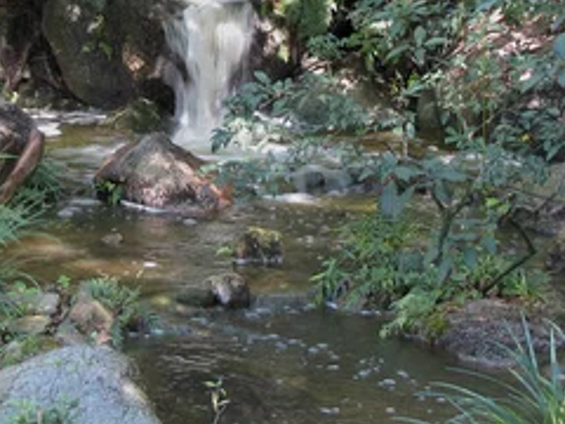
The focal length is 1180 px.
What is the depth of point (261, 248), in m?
8.43
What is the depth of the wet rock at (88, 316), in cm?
671.1
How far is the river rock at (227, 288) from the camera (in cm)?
748.8
